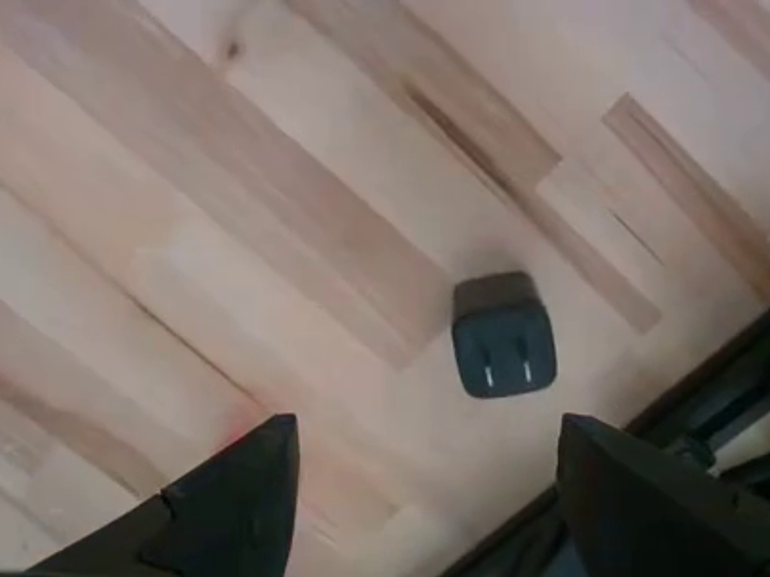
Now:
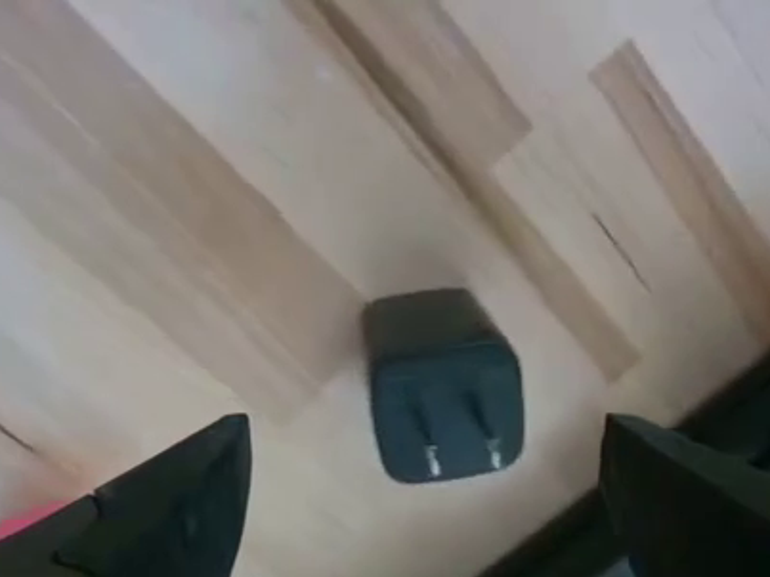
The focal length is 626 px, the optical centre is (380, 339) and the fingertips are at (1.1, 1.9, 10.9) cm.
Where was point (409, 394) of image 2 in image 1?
[479, 342]
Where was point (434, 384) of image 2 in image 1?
[494, 335]
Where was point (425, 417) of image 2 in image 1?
[490, 356]
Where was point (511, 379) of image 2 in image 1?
[544, 328]
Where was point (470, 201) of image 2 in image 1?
[522, 211]
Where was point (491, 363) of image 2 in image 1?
[531, 318]
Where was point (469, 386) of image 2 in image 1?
[518, 335]
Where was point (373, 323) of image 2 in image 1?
[458, 297]
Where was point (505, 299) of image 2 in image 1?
[552, 277]
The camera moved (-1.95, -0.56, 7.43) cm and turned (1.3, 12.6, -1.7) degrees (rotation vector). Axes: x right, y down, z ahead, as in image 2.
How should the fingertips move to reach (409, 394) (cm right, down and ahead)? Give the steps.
Match in image 1: (479, 342)
Lens distortion: small
Without the rotation = (479, 342) rotated by (-1.3, -12.6, 1.7) degrees = (340, 357)
Parallax in x = 340 - 409 = -69 px
Pixels from centre = 340 - 380 = -40 px
Depth = (focal length × move right - pixels from centre × move ahead) / parallax = (626 × (-1.95) - (-40) × 7.43) / (-69) = (-1220.7 - (-297.2)) / (-69) = -923.5 / (-69) = 13.4 cm
Right of the camera = (x - centre x) × depth / focal length = (409 - 380) × 13.4 / 626 = 0.6 cm
Down from the camera = (y - centre y) × depth / focal length = (394 - 339) × 13.4 / 626 = 1.2 cm
From the fingertips = (right, down, depth) - fingertips = (0.6, 1.2, 13.4) - (1.1, 1.9, 10.9) = (-0.5, -0.7, 2.5) cm
Between the fingers? no
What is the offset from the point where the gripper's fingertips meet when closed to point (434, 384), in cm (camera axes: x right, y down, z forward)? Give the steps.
Match in image 1: (494, 335)
Lens distortion: small
Without the rotation = (494, 335) rotated by (-1.3, -12.6, 1.7) degrees = (355, 351)
Parallax in x = 355 - 434 = -79 px
Pixels from centre = 355 - 380 = -25 px
Depth = (focal length × move right - pixels from centre × move ahead) / parallax = (626 × (-1.95) - (-25) × 7.43) / (-79) = (-1220.7 - (-185.75)) / (-79) = -1034.95 / (-79) = 13.1 cm
Right of the camera = (x - centre x) × depth / focal length = (434 - 380) × 13.1 / 626 = 1.1 cm
Down from the camera = (y - centre y) × depth / focal length = (384 - 339) × 13.1 / 626 = 0.9 cm
From the fingertips = (right, down, depth) - fingertips = (1.1, 0.9, 13.1) - (1.1, 1.9, 10.9) = (0.0, -1.0, 2.2) cm
Between the fingers? no
